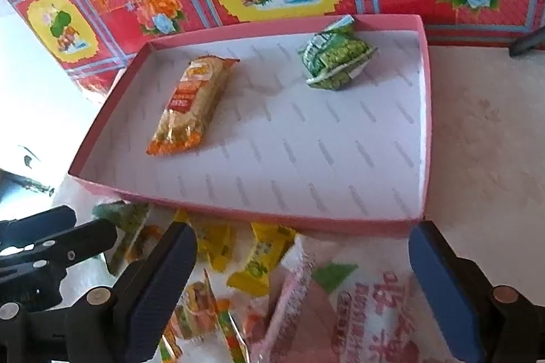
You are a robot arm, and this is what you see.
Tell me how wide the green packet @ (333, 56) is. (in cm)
around 4.8 centimeters

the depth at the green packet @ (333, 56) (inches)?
around 9.7 inches

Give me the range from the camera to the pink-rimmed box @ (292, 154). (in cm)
around 23.7 centimeters

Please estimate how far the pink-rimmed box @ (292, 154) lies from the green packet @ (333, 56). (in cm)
around 7.7 centimeters

